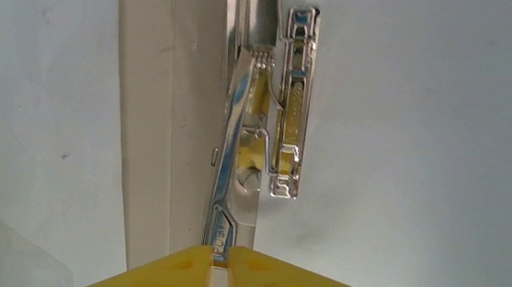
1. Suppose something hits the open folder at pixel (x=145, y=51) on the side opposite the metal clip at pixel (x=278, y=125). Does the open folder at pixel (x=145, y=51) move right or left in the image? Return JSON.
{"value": "right"}
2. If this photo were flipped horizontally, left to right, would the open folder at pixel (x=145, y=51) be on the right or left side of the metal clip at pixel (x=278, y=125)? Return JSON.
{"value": "right"}
